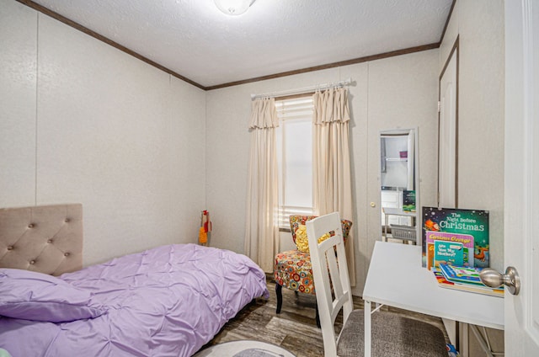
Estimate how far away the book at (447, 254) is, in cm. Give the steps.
Edges: (434, 253), (465, 253)
Real size ≈ 16.1 cm
Size in the image = 465 - 434 = 31 px
Focal length ≈ 250 px
Depth = focal length × real size / size in the image = 250 × 16.1 / 31 = 129.8 cm
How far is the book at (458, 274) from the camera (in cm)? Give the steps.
Edges: (439, 265), (484, 285)
Real size ≈ 22.2 cm
Size in the image = √((484 - 439)² + (285 - 265)²) = 49 px
Depth = focal length × real size / size in the image = 250 × 22.2 / 49 = 113.3 cm
